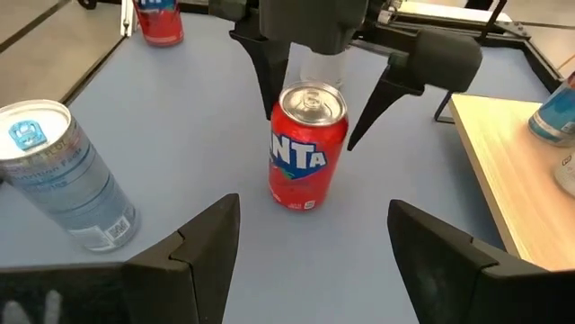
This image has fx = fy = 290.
**To crop this photo so the blue-and-silver can at column 552, row 121 stays in but the red can at column 310, row 109 is cut off, which side should I trim from, left or right?**
Left

**Pick the item nearer the photo's right edge: the blue-and-silver can at column 552, row 121 or the red can at column 310, row 109?**
The blue-and-silver can

**After a left-right mirror of this image, would the silver can at column 52, row 166 sit in the left or right half?**
Right

**If objects were handed over in order from the top of the image to the bottom, which of the silver can at column 52, row 166 or the red can at column 310, row 109 would be handed over first?**
The red can

**If the gripper must move away from the silver can at column 52, row 166, should it shift left or right in this view?**
Right

